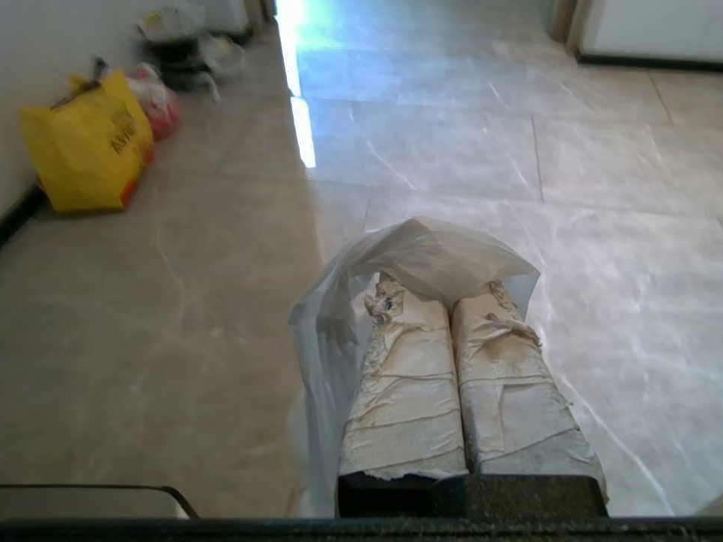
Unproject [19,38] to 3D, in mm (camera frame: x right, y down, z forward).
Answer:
(-758, -519, 1133)

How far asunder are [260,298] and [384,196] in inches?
15.82

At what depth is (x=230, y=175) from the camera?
1271mm

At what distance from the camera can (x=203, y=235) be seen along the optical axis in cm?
112.1

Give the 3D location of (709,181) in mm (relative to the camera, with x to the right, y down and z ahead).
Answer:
(894, -230, 1176)

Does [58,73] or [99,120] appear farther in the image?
[58,73]

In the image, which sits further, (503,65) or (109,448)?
(503,65)

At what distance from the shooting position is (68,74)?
1275 mm

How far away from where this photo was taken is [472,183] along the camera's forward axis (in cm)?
121.1

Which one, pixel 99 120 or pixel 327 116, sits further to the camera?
pixel 327 116

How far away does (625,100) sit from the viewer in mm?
1464

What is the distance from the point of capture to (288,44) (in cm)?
181.9

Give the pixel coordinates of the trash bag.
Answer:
(434, 259)

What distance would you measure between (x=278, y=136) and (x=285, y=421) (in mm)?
864

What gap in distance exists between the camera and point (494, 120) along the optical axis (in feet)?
4.619

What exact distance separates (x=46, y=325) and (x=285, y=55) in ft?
4.016

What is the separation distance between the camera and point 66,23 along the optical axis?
1.253m

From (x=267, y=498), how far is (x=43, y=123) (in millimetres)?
852
